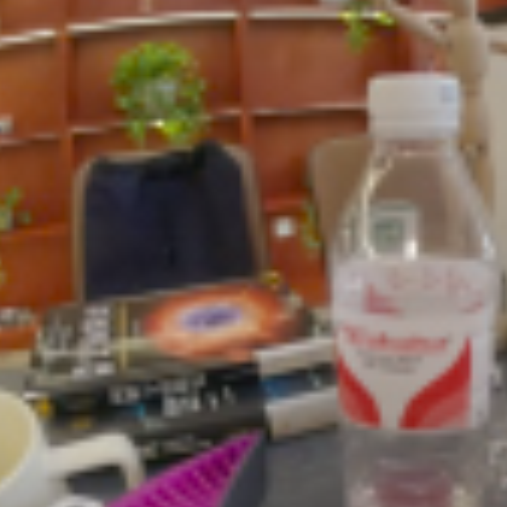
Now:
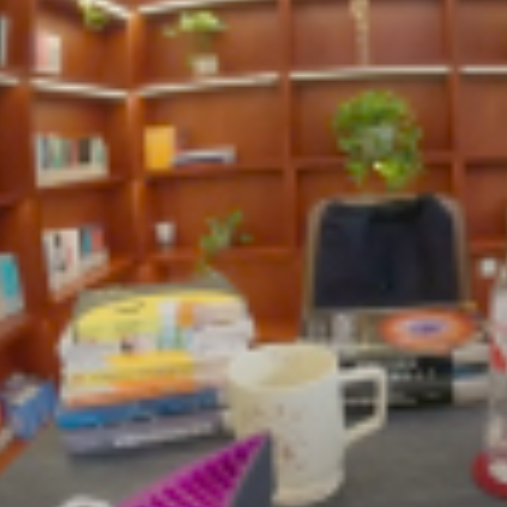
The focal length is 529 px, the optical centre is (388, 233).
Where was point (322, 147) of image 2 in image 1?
[100, 108]
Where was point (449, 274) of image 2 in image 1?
[241, 238]
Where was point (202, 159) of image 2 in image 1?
out of view
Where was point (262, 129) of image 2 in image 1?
[38, 93]
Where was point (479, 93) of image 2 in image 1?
[269, 40]
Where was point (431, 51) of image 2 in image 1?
out of view
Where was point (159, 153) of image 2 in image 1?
out of view
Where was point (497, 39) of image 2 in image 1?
out of view
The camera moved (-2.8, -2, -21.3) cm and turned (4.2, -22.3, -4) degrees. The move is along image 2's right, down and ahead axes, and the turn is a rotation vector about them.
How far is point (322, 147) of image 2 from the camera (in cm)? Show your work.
Match in image 1: (100, 108)
Lens distortion: too large to triangulate
Estimated depth ≈ 260.8 cm
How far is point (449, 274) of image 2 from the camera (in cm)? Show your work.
Match in image 1: (241, 238)
Lens distortion: small
Corrected for the turn = (241, 238) rotated by (-4.2, 22.3, 4) degrees = (449, 274)
Parallax in x = 449 − 449 = 0 px, too small to triangulate
Estimated depth ≈ 114.5 cm
